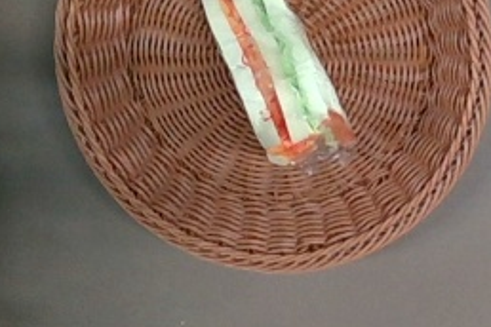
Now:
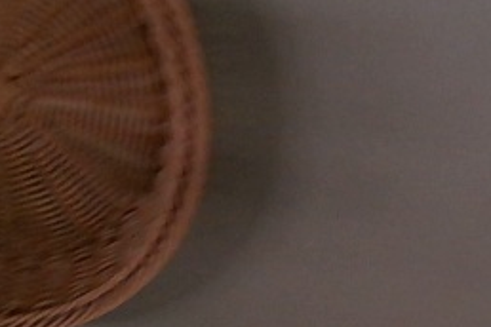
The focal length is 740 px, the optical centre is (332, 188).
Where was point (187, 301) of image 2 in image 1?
[440, 228]
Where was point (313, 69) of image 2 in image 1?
out of view
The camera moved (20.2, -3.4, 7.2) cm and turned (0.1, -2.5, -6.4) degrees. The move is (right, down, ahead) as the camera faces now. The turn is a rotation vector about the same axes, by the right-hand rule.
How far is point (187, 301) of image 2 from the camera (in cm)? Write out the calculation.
Match in image 1: (440, 228)
Lens distortion: small
Without the rotation = (440, 228) rotated by (-0.1, 2.5, 6.4) degrees = (468, 243)
Parallax in x = 468 - 187 = 281 px
Pixels from centre = 468 - 332 = 136 px
Depth = (focal length × move right - pixels from centre × move ahead) / parallax = (740 × 20.2 - 136 × 7.2) / 281 = (14948 - 979.2) / 281 = 13968.8 / 281 = 49.7 cm
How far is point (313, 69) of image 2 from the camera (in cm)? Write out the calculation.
Match in image 1: out of view, so can't triangulate
Depth ≈ 44.0 cm
